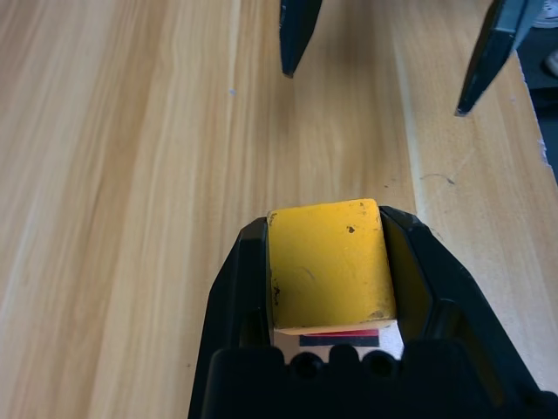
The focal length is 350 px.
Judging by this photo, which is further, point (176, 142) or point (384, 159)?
point (176, 142)

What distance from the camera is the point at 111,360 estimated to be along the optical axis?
23.0cm

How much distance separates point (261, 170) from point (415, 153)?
0.114 meters

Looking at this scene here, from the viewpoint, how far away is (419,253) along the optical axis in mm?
90

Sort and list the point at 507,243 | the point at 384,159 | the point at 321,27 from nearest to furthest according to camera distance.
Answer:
the point at 507,243 → the point at 384,159 → the point at 321,27

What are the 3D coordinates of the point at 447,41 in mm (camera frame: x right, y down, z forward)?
(135, -138, 277)

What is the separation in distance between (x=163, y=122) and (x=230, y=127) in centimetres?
6.1

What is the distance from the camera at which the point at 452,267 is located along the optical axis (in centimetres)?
8.6

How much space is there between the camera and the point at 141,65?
12.78 inches

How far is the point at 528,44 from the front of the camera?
43.95 inches

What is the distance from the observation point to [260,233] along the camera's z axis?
0.109m

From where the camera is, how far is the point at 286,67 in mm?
155

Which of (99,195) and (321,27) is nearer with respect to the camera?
(99,195)

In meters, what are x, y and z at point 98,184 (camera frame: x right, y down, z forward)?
(-0.152, -0.022, 0.284)

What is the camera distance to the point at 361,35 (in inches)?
11.57

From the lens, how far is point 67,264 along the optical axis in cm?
26.1

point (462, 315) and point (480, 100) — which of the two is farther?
point (480, 100)

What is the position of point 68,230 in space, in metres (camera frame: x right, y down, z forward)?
(-0.169, 0.015, 0.272)

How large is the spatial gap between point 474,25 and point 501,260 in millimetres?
193

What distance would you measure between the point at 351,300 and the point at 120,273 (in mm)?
204

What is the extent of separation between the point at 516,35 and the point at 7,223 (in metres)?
0.360

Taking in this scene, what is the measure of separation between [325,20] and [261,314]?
0.301 metres

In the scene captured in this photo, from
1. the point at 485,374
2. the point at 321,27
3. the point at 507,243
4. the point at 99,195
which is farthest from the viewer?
the point at 321,27
